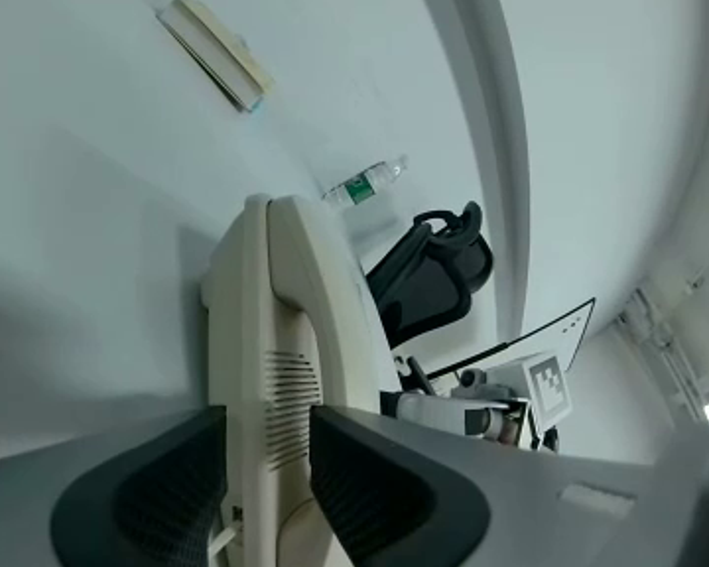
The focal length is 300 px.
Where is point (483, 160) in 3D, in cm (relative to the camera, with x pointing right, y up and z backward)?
(56.4, 50.6, -122.8)

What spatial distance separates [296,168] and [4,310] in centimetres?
65.8

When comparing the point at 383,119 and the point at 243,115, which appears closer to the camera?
the point at 243,115

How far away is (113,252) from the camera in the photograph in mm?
116

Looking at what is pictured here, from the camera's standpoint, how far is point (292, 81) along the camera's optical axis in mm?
786

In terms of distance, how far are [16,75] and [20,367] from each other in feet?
0.53

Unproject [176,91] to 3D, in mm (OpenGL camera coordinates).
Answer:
(-181, 213, -246)

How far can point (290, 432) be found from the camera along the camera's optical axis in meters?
0.11

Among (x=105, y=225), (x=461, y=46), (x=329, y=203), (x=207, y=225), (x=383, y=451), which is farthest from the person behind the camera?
(x=461, y=46)

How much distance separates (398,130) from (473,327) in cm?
157.2

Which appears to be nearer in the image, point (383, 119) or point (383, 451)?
point (383, 451)

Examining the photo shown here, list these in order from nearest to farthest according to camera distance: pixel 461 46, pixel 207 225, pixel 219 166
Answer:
pixel 207 225
pixel 219 166
pixel 461 46

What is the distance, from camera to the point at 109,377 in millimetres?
93

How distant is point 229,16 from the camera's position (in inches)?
22.94

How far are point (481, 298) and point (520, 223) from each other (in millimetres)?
595

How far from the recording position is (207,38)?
0.34 m

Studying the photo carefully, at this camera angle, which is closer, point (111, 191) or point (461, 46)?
point (111, 191)

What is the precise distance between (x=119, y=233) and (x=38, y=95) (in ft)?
0.33

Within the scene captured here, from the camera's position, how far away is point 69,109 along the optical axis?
10.7cm

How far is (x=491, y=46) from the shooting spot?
85.8cm

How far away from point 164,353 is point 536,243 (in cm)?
176.8

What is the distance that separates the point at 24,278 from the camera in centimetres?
6.8

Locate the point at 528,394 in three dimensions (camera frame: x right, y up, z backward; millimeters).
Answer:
(168, -103, -272)
